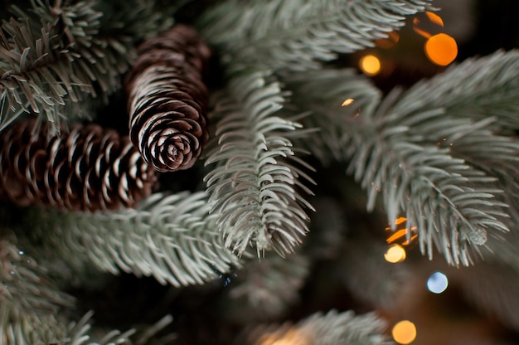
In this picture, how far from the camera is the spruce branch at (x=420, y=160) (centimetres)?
32.9 cm
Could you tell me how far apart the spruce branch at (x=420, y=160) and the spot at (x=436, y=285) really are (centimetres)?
14.7 cm
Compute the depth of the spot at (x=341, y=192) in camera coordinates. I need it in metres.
0.441 m
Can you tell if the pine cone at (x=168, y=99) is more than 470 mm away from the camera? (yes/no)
no
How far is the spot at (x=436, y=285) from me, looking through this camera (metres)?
0.444 m
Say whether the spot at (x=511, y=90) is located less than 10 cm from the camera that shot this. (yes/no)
no
